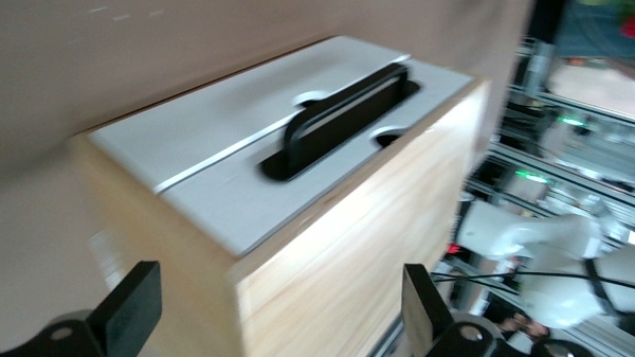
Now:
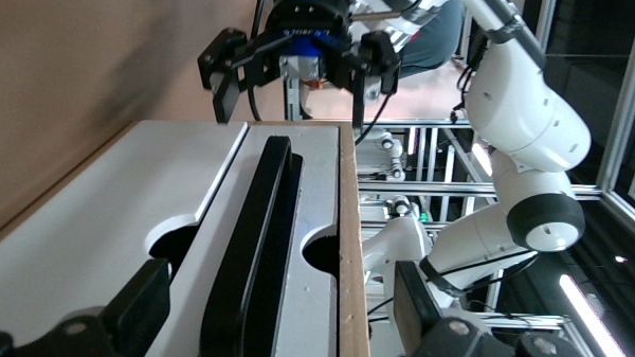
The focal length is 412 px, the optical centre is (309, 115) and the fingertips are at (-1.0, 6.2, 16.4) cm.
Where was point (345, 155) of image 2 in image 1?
[458, 96]
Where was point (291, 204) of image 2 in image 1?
[386, 108]
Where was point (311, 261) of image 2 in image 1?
[376, 141]
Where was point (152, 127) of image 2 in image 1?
[343, 41]
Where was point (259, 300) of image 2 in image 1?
[320, 141]
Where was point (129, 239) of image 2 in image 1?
[287, 94]
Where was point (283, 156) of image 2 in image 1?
[390, 74]
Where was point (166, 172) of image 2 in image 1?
[331, 68]
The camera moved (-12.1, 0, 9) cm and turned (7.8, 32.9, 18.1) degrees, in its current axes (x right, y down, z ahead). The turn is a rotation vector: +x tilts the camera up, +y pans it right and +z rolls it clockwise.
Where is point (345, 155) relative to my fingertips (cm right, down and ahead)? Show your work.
Match in image 1: (458, 96)
Lens distortion: small
Corrected for the turn = (458, 96) rotated by (-7.8, -32.9, -18.1) degrees = (213, 146)
Shift in x = 213 - 345 = -132 px
Pixels from centre = 213 - 309 = -96 px
Depth = (focal length * move right - pixels from centre * move ahead) / shift = (412 * (-12.1) - (-96) * 9) / (-132) = (-4985.2 - (-864)) / (-132) = -4121.2 / (-132) = 31.2 cm
Right of the camera = (x - centre x) * depth / focal length = (345 - 309) * 31.2 / 412 = 2.7 cm
Down from the camera = (y - centre y) * depth / focal length = (155 - 115) * 31.2 / 412 = 3.0 cm
From the fingertips = (right, down, depth) - fingertips = (2.7, 3.0, 31.2) - (-1.0, 6.2, 16.4) = (3.7, -3.2, 14.8) cm
Between the fingers? no
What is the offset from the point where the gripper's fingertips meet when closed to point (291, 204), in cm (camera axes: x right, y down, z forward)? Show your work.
Match in image 1: (386, 108)
Lens distortion: small
Corrected for the turn = (386, 108) rotated by (-7.8, -32.9, -18.1) degrees = (147, 181)
Shift in x = 147 - 291 = -144 px
Pixels from centre = 147 - 309 = -162 px
Depth = (focal length * move right - pixels from centre * move ahead) / shift = (412 * (-12.1) - (-162) * 9) / (-144) = (-4985.2 - (-1458)) / (-144) = -3527.2 / (-144) = 24.5 cm
Right of the camera = (x - centre x) * depth / focal length = (291 - 309) * 24.5 / 412 = -1.1 cm
Down from the camera = (y - centre y) * depth / focal length = (204 - 115) * 24.5 / 412 = 5.3 cm
From the fingertips = (right, down, depth) - fingertips = (-1.1, 5.3, 24.5) - (-1.0, 6.2, 16.4) = (-0.1, -0.9, 8.1) cm
Between the fingers? no
